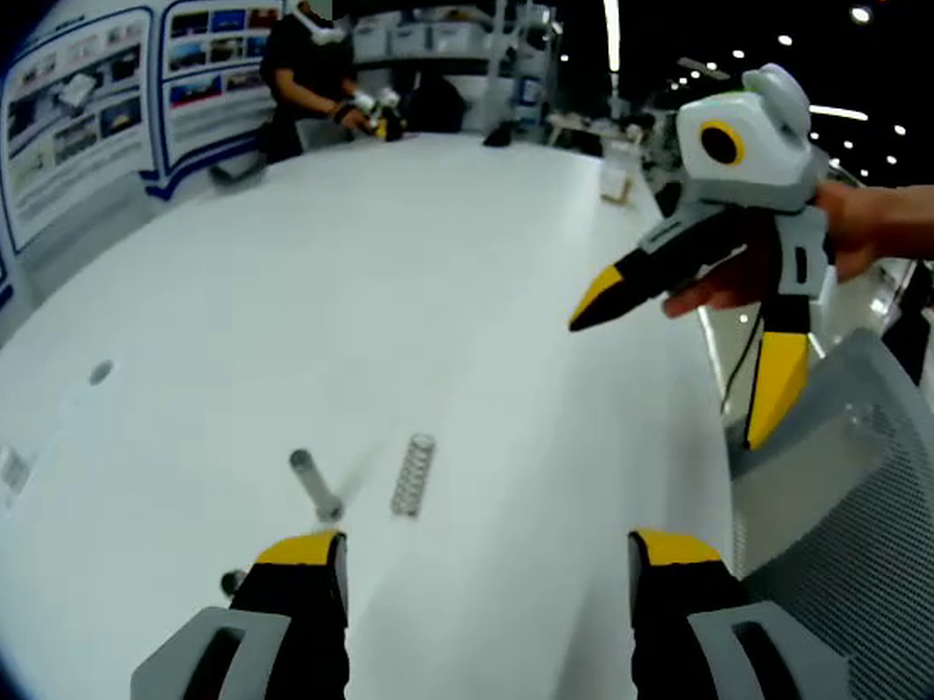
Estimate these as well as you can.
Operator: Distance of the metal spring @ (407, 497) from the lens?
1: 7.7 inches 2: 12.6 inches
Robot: 1: 7.7 inches
